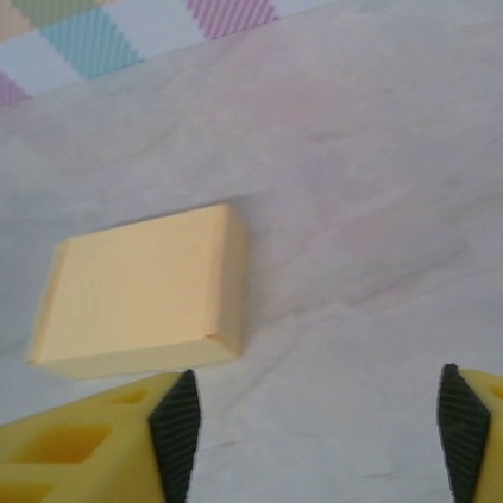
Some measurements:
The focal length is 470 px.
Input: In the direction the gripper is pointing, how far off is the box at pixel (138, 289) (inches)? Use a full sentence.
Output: The box at pixel (138, 289) lies ahead of the gripper tips, along the gripper axis, by 8.2 inches.
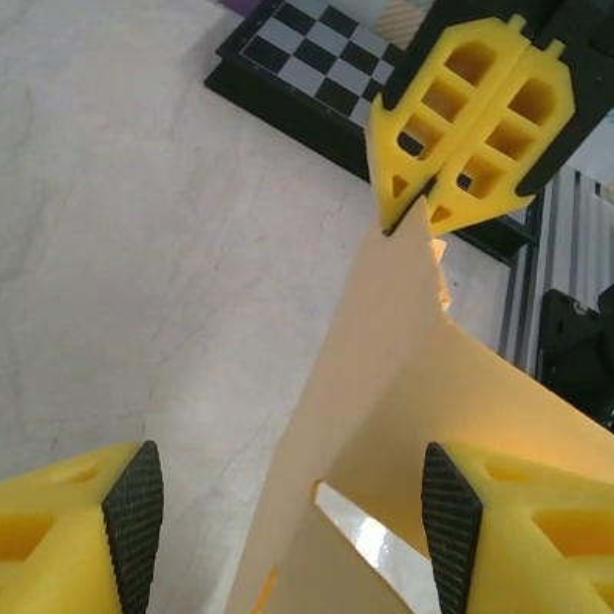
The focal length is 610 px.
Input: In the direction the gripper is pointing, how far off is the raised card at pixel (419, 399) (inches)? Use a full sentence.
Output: The raised card at pixel (419, 399) lies ahead of the gripper tips, along the gripper axis, by 0.7 inches.
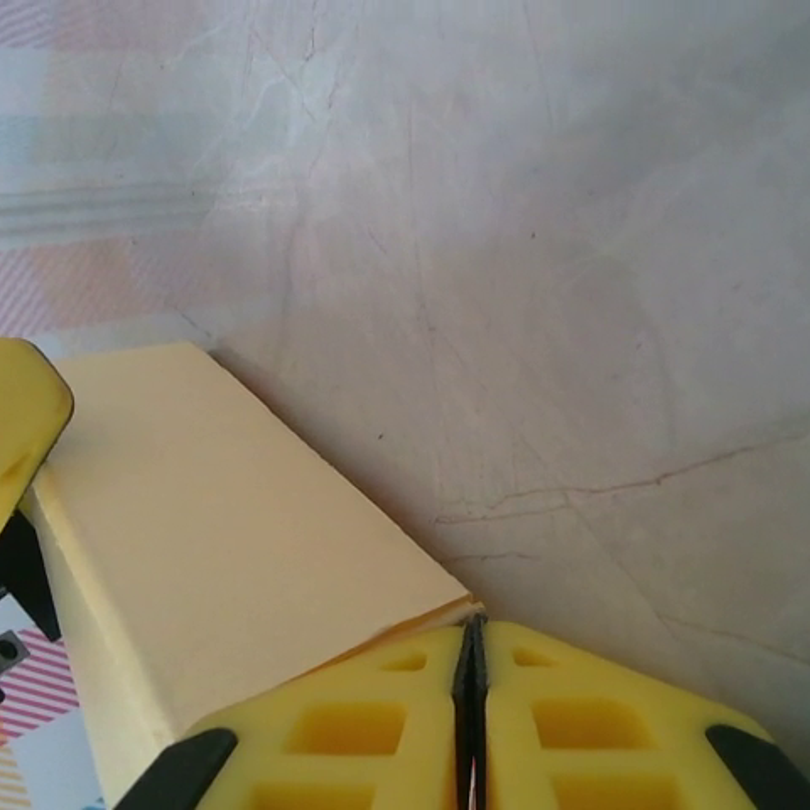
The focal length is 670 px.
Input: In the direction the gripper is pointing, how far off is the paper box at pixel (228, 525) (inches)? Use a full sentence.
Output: The paper box at pixel (228, 525) lies ahead of the gripper tips, along the gripper axis, by 0.8 inches.
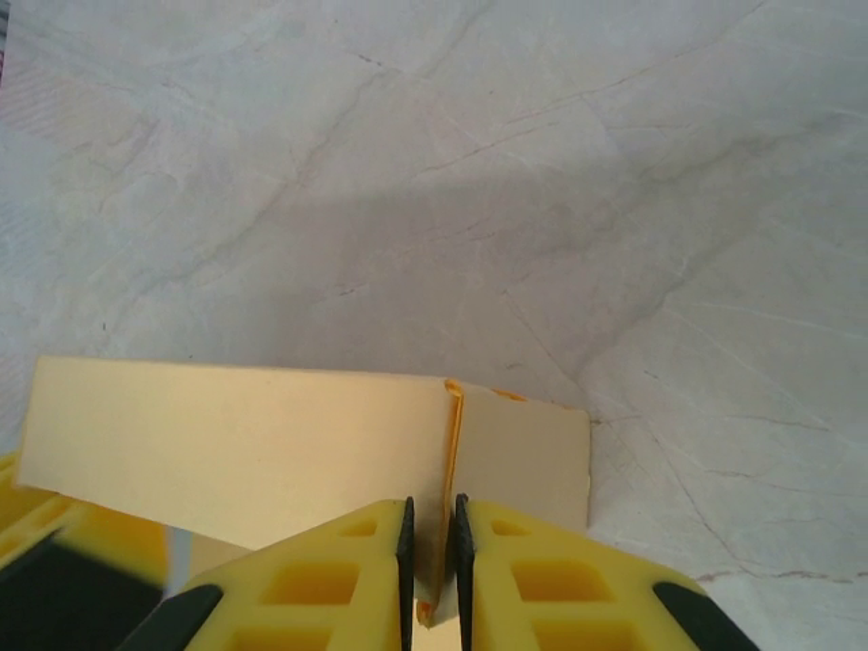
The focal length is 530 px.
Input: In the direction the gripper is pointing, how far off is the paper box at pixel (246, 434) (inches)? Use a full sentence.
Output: The paper box at pixel (246, 434) lies ahead of the gripper tips, along the gripper axis, by 1.1 inches.
